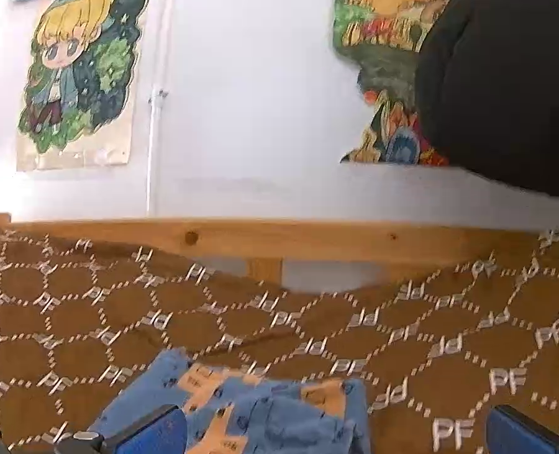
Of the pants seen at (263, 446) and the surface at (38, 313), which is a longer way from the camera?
surface at (38, 313)
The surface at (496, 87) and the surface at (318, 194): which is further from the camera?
surface at (318, 194)
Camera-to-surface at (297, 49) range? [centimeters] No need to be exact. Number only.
70
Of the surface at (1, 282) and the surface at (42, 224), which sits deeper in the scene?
surface at (42, 224)
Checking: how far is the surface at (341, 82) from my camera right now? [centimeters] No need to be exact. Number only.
69
